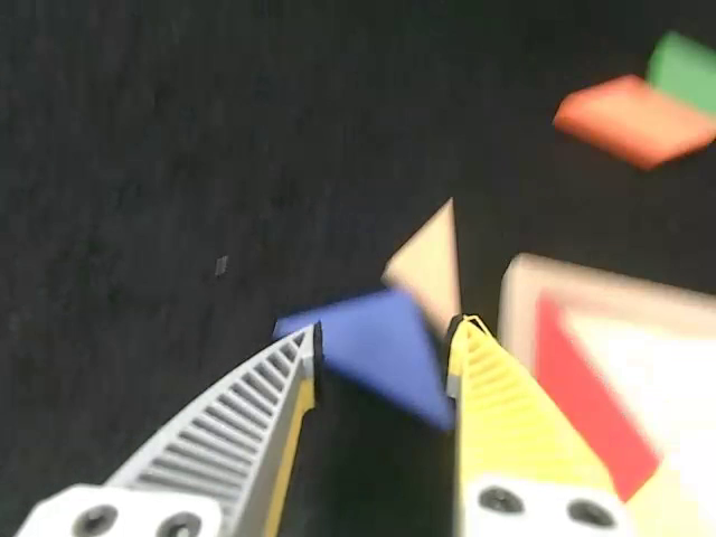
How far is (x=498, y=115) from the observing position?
0.214 metres

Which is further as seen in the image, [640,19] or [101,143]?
[640,19]

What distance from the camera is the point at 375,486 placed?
16.1cm

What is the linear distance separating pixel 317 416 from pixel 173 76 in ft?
0.441

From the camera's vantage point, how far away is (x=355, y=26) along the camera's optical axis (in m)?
0.215

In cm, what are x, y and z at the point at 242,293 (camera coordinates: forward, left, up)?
(17.2, 3.5, -1.1)

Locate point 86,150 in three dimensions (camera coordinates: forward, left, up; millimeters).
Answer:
(177, 90, 39)

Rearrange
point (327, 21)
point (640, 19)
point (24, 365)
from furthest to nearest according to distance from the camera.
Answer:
point (640, 19), point (327, 21), point (24, 365)

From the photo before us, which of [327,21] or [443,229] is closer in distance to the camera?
[443,229]

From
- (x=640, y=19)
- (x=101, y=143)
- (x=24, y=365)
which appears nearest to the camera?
(x=24, y=365)

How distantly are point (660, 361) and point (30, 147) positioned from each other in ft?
0.784

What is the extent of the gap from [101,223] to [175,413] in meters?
0.068

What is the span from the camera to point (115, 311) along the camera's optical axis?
163 millimetres

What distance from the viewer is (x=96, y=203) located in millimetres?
172

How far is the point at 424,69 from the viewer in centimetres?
21.5

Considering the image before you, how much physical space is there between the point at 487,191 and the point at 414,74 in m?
0.058

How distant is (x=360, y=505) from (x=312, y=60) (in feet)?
0.539

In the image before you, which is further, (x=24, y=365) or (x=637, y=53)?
(x=637, y=53)

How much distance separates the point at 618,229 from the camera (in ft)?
0.682

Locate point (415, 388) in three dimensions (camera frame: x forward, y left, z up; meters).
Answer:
(0.166, -0.023, -0.041)

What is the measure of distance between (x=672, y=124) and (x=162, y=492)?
24.9cm

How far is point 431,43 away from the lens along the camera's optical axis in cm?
22.0

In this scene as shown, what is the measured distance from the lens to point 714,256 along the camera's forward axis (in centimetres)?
21.3
